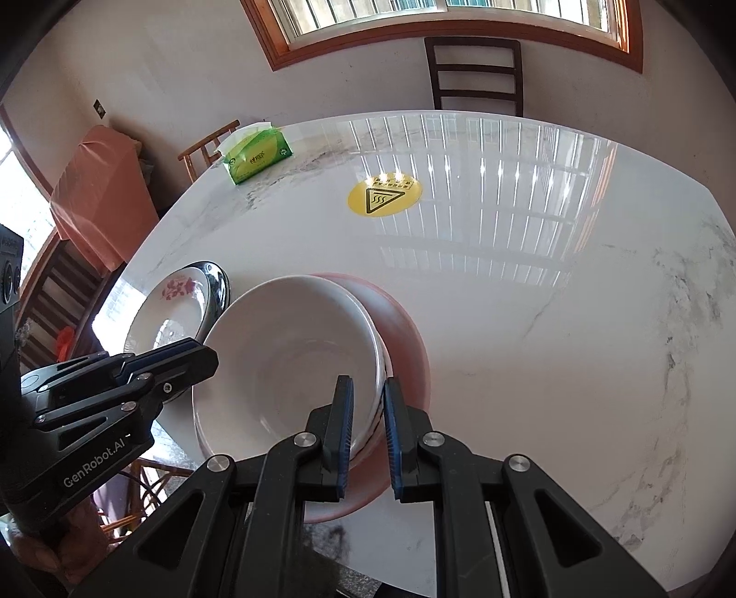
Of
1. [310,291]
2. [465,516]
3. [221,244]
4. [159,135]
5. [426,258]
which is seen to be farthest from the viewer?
[159,135]

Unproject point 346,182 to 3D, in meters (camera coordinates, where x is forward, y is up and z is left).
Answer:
(0.384, 0.191, 0.030)

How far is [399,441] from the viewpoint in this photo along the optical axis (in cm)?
7.8

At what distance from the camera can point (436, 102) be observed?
33.15 inches

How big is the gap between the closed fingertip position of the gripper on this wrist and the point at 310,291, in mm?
61

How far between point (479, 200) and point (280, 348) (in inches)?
10.89

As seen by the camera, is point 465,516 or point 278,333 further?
point 278,333

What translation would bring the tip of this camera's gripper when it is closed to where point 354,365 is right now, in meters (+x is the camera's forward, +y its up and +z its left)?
(0.024, 0.007, 0.008)

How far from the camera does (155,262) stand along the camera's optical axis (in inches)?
17.59

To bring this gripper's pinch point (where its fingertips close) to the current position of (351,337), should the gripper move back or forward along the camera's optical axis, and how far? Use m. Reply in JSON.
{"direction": "forward", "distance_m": 0.022}

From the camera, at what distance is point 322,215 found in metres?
0.354

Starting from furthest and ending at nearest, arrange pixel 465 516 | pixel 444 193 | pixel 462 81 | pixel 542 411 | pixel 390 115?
pixel 462 81 > pixel 390 115 > pixel 444 193 > pixel 542 411 > pixel 465 516

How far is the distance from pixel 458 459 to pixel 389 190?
1.132 ft

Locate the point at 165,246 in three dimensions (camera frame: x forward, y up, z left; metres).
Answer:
(0.467, 0.137, 0.418)

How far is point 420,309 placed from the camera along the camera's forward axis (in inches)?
9.67

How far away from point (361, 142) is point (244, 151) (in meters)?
0.232

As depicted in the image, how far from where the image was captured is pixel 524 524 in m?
0.043

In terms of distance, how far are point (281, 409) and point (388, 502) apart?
0.104 metres

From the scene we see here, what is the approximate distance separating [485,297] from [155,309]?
0.409 meters

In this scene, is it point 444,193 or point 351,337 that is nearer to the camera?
point 351,337

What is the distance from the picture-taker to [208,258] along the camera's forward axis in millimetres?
381

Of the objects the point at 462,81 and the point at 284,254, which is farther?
the point at 462,81

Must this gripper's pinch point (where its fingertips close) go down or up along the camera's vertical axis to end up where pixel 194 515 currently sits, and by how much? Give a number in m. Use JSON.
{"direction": "down", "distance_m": 0.017}

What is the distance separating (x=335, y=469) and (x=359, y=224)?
29.5 centimetres

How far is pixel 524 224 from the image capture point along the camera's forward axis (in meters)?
0.266

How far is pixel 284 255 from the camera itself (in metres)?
0.330

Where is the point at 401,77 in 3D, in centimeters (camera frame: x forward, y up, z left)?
(81.1, 91.4, -13.5)
